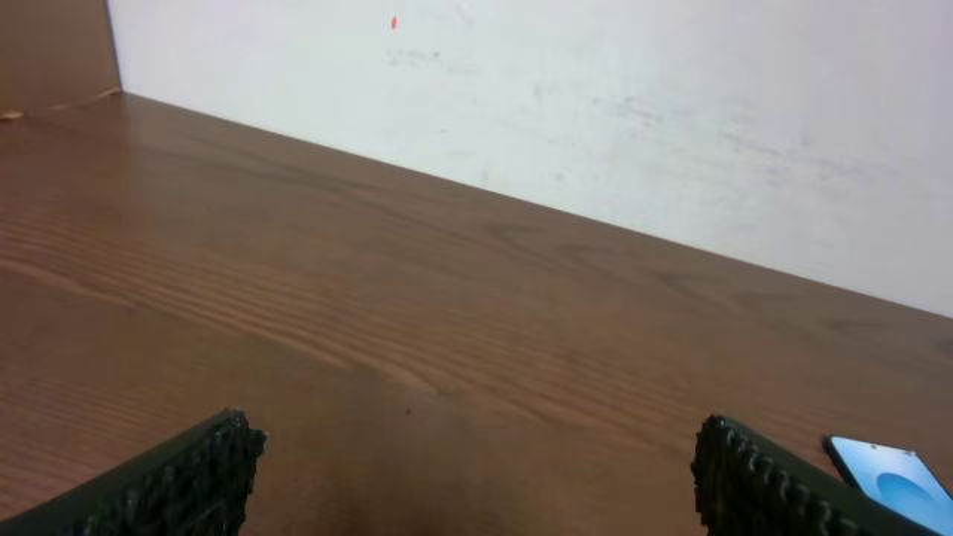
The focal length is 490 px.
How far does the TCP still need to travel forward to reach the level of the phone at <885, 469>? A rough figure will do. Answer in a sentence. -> Moving straight along its axis, the tool tip reaches the level of the phone at <885, 469> after 179 mm.
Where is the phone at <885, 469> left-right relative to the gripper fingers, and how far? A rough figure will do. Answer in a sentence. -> Centering the tool tip on the phone at <885, 469> calls for a sideways translation of 294 mm to the right.
